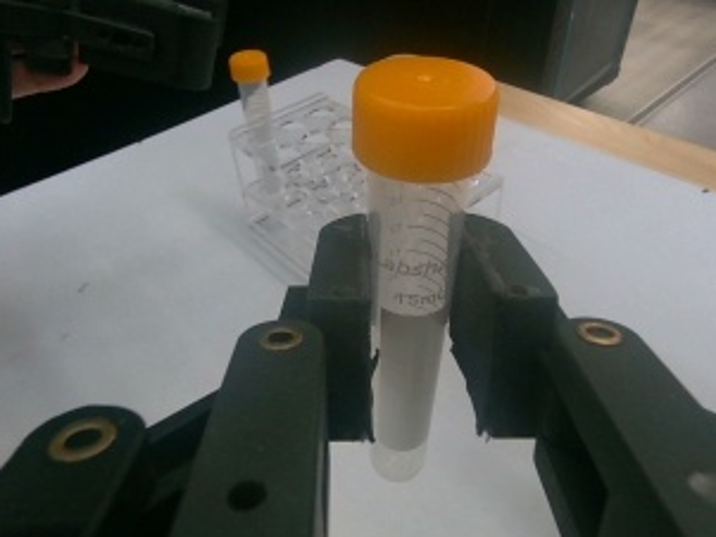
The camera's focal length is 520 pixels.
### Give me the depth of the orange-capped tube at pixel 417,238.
The camera is 7.6 centimetres from the orange-capped tube at pixel 417,238.

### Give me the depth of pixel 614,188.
The camera is 38.3 centimetres from pixel 614,188.

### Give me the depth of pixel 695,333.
The camera is 28.1 centimetres from pixel 695,333.

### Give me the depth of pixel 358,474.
The camera is 23.7 centimetres from pixel 358,474.

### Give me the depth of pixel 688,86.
The camera is 206.5 centimetres from pixel 688,86.

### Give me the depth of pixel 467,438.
The camera is 24.6 centimetres from pixel 467,438.

